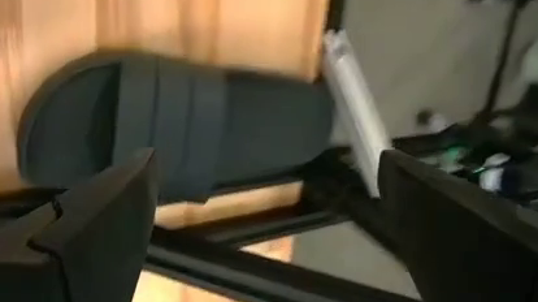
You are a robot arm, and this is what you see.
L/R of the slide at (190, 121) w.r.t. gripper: Left
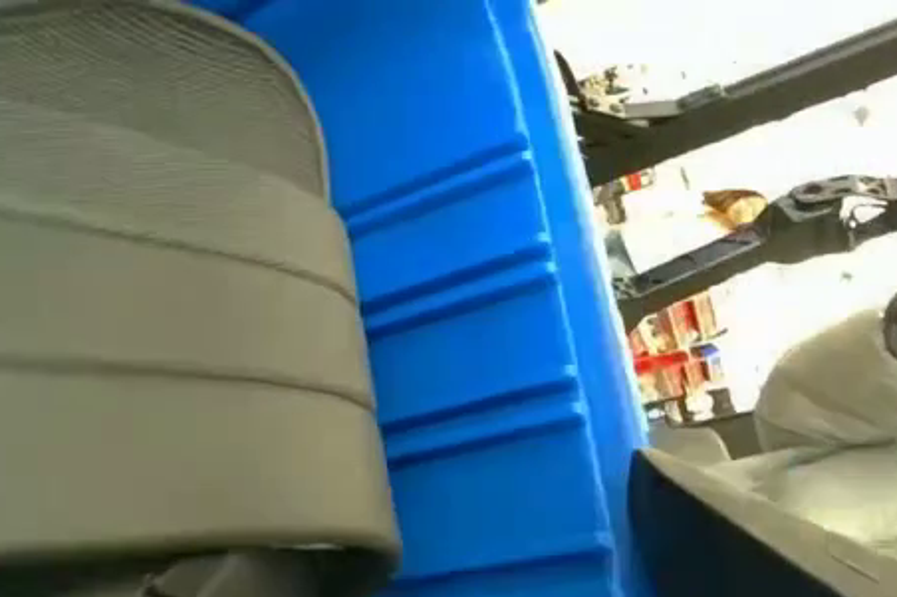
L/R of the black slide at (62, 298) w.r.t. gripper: Left
